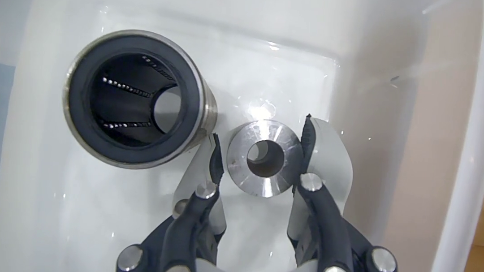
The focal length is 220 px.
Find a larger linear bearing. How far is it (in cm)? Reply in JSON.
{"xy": [202, 105], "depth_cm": 8.4}
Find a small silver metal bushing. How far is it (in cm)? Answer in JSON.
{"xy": [284, 145], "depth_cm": 10.3}
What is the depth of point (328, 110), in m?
0.16
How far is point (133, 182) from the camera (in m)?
0.15
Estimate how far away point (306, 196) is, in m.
0.08
